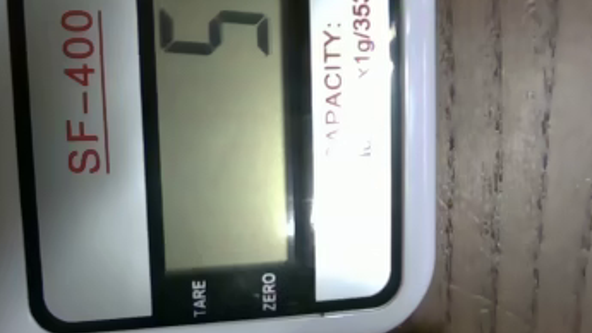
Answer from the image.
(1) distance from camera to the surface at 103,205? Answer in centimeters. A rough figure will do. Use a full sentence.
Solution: In this image, the depth of the surface at 103,205 is roughly 8 cm.
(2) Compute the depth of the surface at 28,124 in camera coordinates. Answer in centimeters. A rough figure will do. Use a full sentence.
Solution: From the viewpoint of this photo, the surface at 28,124 is 7 cm away.
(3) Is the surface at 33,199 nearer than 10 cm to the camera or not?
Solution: Yes
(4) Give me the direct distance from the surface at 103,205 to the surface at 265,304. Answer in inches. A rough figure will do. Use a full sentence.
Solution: Measured point to point, the surface at 103,205 and the surface at 265,304 are 1 in apart.
